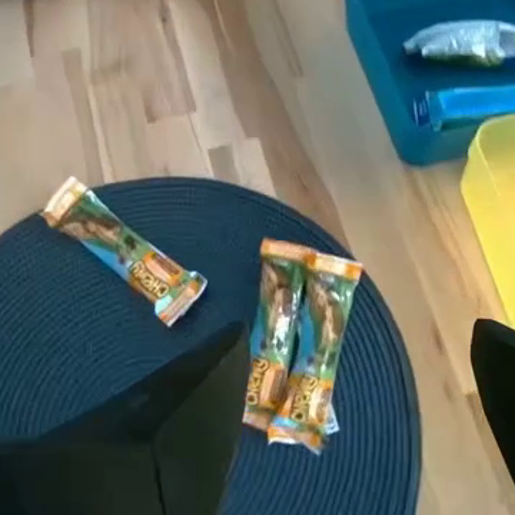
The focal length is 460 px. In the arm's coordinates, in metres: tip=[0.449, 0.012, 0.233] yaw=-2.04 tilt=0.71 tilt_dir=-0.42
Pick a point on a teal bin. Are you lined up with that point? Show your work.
Teal bin: pixel (451, 143)
Going straight down, the gripper lands at: (347, 396)
Error right in the image: about 0.083 m
Error up in the image: about 0.187 m
Image right, in the arm's axes = (cos(yaw), sin(yaw)) = (cos(-2.04), sin(-2.04)) = (-0.452, -0.892)
Image up, in the arm's axes = (-sin(yaw), cos(yaw)) = (0.892, -0.452)
Move = error right * image right + error up * image up = 0.083 * (-0.452, -0.892) + 0.187 * (0.892, -0.452) = (0.129, -0.159) m
Target = tip + move = (0.449, 0.012) + (0.129, -0.159) = (0.578, -0.147) m
Length of the move = sqrt(0.129^2 + (-0.159)^2) = 0.205 m
Lined up (within 0.02 m)? 0.205 >= 0.02, so no
